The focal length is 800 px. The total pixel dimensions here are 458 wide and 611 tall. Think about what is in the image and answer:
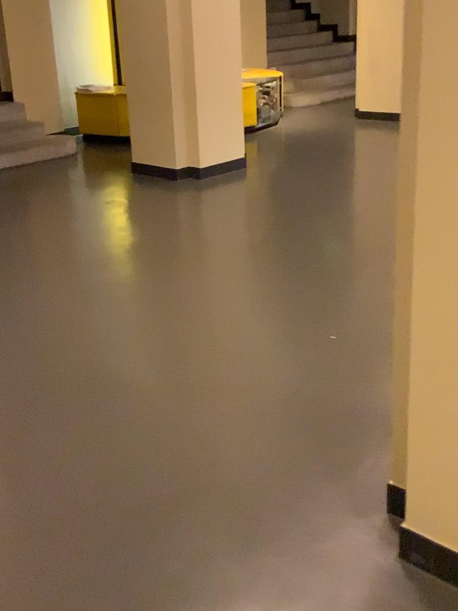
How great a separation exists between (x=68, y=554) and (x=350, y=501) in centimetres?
80

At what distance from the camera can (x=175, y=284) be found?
13.3ft

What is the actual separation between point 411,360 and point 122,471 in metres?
1.00

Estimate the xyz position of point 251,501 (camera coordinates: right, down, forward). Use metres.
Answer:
(0.06, 0.57, 2.37)

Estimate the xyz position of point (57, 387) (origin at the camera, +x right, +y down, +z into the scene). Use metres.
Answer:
(-0.65, 0.31, 3.08)

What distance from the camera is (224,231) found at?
481 cm

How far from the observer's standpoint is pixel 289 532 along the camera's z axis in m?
2.23

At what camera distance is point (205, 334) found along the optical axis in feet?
11.4

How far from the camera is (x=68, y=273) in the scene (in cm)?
428

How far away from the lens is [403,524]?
208 centimetres

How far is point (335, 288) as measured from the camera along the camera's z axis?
392 centimetres

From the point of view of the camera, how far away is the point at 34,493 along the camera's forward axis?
243cm

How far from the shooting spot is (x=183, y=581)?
205 centimetres

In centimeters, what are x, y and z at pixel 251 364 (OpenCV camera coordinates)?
(9, 23, 320)

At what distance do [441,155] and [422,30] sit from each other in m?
0.28
